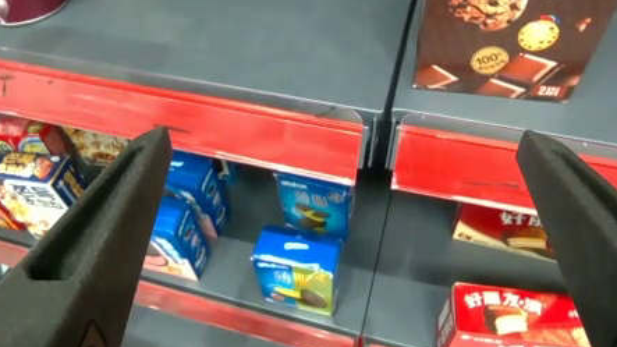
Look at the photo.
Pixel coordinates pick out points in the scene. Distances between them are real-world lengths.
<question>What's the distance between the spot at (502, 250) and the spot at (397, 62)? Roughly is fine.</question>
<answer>About 43cm apart.</answer>
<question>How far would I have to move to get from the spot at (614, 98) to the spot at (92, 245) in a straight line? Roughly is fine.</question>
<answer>Around 28cm.</answer>
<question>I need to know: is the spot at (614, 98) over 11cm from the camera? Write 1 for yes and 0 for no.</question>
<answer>1</answer>
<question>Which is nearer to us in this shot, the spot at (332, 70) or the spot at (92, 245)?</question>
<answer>The spot at (92, 245), I think.</answer>
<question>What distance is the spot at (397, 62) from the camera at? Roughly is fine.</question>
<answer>The depth is 27cm.</answer>
